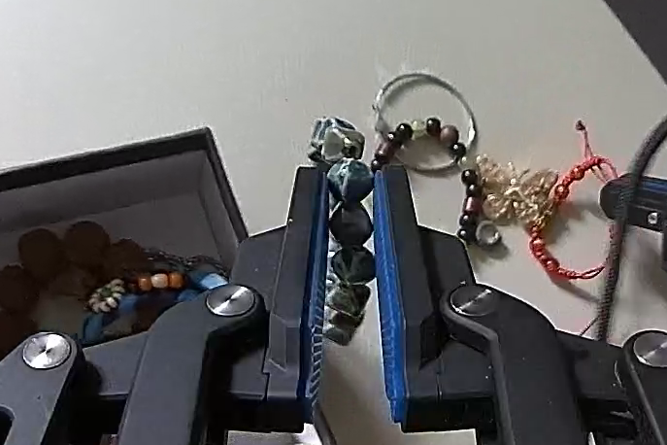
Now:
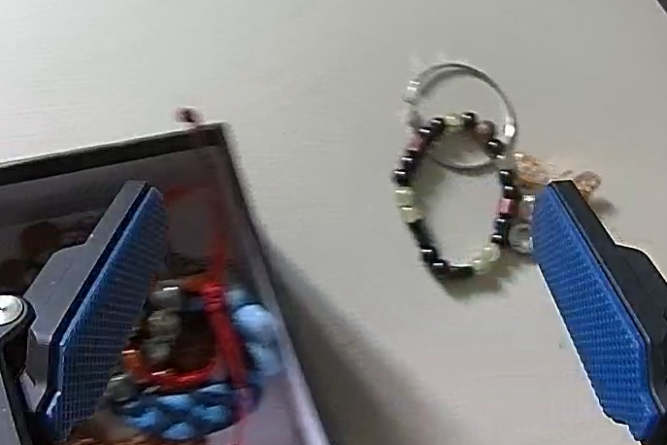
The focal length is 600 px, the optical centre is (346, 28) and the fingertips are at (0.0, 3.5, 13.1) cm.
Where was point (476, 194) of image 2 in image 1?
[442, 194]
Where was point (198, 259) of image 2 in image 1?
[183, 257]
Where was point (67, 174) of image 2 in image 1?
[63, 179]
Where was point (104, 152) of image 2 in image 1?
[96, 157]
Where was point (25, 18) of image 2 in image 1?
[12, 36]
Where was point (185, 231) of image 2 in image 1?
[172, 231]
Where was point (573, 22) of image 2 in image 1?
[530, 33]
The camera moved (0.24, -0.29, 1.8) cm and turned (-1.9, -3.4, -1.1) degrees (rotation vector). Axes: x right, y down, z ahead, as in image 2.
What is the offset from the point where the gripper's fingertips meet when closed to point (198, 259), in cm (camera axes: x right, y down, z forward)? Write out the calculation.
Match in image 1: (183, 257)
Lens distortion: noticeable, but triangulation still works here
With the camera's turn undone = (183, 257) rotated by (1.9, 3.4, 1.1) degrees = (218, 229)
Disparity in y = 229 − 259 = -30 px
Pixels from centre = 229 − 28 = 201 px
Depth = (focal length × move down − pixels from centre × move ahead) / disparity = (600 × (-0.29) − 201 × 1.8) / (-30) = (-174 − 361.8) / (-30) = -535.8 / (-30) = 17.9 cm
Right of the camera ≈ -4.8 cm
Down from the camera ≈ 7.5 cm
Offset = (right, down, depth) − fingertips = (-4.8, 7.5, 17.9) − (0.0, 3.5, 13.1) = (-4.8, 4.0, 4.8) cm
Would closing now pinch that exact spot? no
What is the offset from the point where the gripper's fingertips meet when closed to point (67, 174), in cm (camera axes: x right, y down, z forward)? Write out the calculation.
Match in image 1: (63, 179)
Lens distortion: too large to triangulate
Depth by eye ≈ 16.2 cm
Right of the camera ≈ -8.4 cm
Down from the camera ≈ 4.4 cm
Offset = (right, down, depth) − fingertips = (-8.4, 4.4, 16.2) − (0.0, 3.5, 13.1) = (-8.4, 0.9, 3.1) cm
Would closing now pinch that exact spot? no
